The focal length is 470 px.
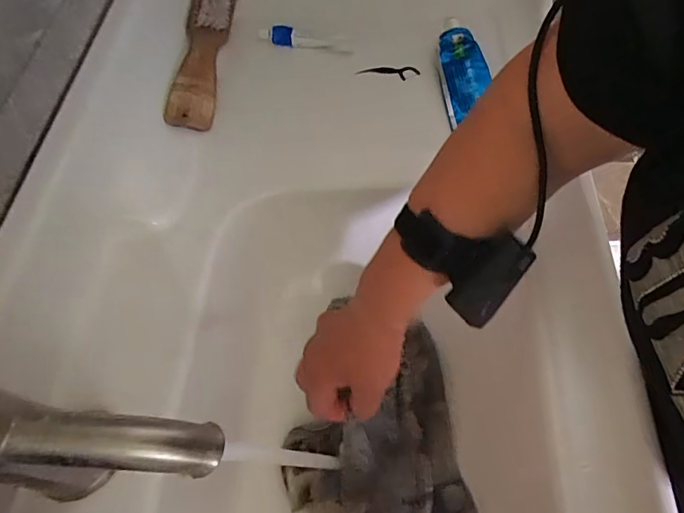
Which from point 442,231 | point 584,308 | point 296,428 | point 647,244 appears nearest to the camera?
point 647,244

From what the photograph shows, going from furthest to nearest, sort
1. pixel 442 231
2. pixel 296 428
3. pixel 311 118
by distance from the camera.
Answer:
pixel 311 118 → pixel 296 428 → pixel 442 231

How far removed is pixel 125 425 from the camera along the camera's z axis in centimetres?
28.1

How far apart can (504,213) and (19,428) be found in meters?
0.310

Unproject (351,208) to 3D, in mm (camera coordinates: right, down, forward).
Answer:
(11, -49, 482)

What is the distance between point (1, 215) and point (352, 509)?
0.347 m

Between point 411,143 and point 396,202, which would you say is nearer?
point 396,202

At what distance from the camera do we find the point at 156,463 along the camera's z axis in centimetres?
28.1

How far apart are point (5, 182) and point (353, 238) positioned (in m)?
0.287

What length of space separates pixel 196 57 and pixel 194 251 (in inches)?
8.32

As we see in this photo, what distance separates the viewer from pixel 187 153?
20.21 inches

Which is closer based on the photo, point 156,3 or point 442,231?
point 442,231

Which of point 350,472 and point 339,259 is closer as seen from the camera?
point 350,472

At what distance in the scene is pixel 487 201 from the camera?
1.066ft

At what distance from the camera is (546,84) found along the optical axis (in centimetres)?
28.2

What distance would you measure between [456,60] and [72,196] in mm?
395

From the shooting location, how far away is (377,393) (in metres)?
0.393

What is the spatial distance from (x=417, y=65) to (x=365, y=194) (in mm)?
171

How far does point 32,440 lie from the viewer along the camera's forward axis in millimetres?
276

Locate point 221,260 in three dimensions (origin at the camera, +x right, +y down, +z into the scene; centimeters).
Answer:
(-11.4, 0.3, 47.9)

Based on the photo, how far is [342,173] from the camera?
54.0cm

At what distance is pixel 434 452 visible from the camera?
453mm

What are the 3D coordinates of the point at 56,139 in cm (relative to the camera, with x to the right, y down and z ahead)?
(-24.4, -10.2, 44.1)
